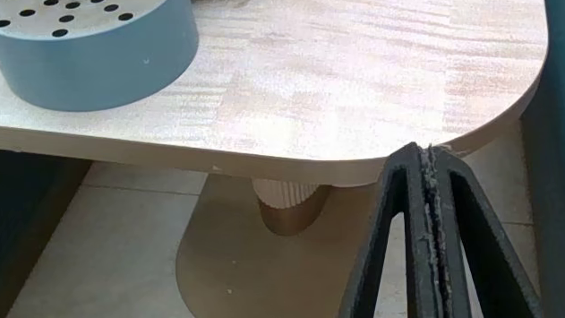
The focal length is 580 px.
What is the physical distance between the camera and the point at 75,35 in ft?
1.042

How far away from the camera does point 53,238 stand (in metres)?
1.281

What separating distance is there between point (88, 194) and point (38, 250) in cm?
18.6

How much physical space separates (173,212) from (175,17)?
964 mm

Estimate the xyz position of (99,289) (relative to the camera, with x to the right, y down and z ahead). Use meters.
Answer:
(-0.352, 0.258, 1.178)

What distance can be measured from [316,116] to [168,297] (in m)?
0.896

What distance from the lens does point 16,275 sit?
113.7 cm

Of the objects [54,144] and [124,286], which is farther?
[124,286]

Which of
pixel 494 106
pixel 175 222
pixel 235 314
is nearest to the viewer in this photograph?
pixel 494 106

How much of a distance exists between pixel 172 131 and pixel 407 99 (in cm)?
13.3

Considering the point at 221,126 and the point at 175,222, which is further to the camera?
the point at 175,222

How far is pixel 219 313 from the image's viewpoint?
1.085 m

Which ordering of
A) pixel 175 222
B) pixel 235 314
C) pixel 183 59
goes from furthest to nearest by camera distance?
1. pixel 175 222
2. pixel 235 314
3. pixel 183 59

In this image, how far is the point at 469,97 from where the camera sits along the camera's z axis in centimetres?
31.8

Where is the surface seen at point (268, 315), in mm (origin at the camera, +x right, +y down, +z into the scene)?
(-24, 289, 1061)

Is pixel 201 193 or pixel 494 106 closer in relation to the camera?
pixel 494 106

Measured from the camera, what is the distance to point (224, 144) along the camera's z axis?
322mm

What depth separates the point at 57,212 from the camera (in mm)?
1245

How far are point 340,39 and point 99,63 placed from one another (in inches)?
5.60

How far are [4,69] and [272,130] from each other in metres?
0.150

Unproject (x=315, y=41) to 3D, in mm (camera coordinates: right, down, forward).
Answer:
(22, -75, 372)

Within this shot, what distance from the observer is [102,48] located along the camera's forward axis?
32.6 centimetres

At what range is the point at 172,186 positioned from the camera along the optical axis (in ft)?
4.373
